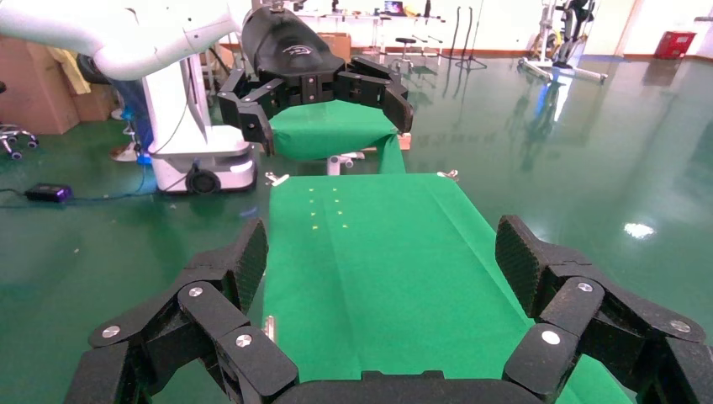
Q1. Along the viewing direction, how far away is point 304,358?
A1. 24.3 inches

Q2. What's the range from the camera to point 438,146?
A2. 105.1 inches

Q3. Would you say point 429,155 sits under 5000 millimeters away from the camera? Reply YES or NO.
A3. YES

